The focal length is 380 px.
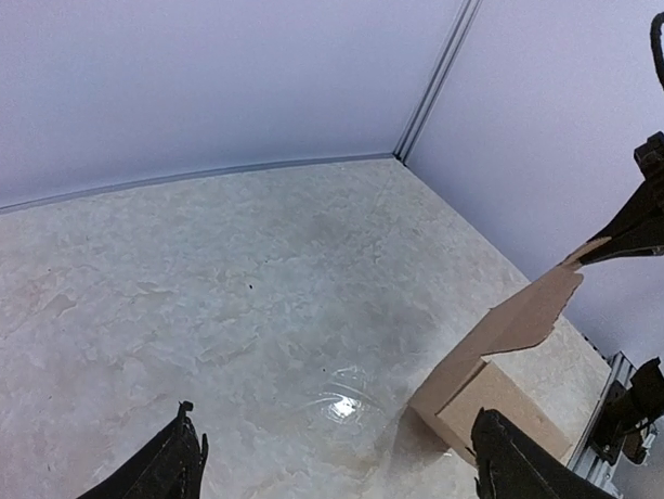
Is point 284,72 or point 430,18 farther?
point 430,18

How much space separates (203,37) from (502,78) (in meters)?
0.627

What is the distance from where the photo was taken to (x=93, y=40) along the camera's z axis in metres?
0.381

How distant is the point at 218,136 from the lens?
2.059 feet

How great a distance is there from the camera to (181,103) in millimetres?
539

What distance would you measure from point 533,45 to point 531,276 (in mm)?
512

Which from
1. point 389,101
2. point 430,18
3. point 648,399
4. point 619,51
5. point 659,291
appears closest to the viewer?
point 648,399

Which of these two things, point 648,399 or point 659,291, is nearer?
point 648,399

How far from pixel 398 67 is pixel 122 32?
57.1 centimetres

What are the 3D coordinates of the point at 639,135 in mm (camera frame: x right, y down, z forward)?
(582, -214, 536)

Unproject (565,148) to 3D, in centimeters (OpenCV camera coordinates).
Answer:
(48.0, -20.7, 66.6)

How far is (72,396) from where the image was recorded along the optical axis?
0.978 feet

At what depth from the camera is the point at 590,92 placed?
23.31 inches

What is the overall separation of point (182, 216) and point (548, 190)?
2.331 feet

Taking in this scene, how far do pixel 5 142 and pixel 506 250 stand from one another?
98.1 cm

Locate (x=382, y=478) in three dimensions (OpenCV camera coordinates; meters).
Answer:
(0.053, 0.238, 0.347)

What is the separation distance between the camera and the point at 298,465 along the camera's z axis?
33.4 centimetres

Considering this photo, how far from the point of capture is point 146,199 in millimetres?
537

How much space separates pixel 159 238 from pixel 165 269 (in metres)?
0.059

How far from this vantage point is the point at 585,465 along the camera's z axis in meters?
0.411

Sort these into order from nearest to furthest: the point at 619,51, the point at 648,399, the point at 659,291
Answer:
the point at 648,399 → the point at 619,51 → the point at 659,291

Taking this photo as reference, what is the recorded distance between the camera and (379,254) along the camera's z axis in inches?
24.48

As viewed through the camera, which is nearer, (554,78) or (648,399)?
(648,399)
